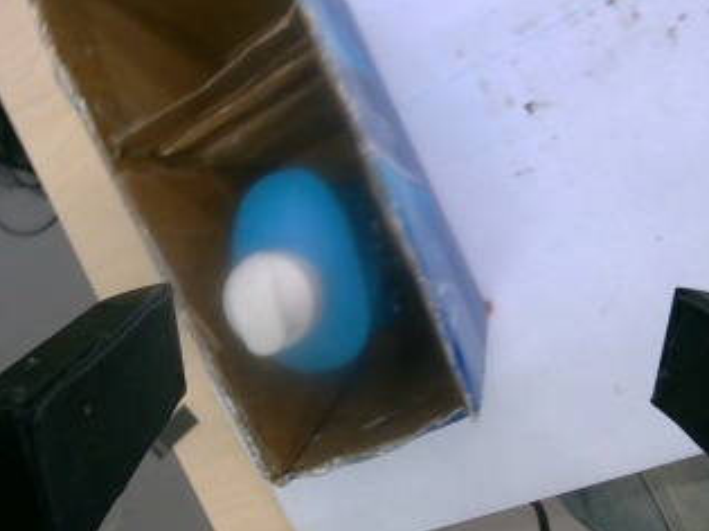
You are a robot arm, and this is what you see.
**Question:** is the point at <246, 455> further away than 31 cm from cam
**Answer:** yes

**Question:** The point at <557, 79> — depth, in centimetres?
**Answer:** ~30.7 cm

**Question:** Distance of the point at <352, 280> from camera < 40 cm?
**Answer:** yes

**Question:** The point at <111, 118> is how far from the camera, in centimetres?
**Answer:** ~21.8 cm

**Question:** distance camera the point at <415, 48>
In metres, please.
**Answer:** ~0.326 m

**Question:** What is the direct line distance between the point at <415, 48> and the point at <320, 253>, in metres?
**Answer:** ~0.209 m

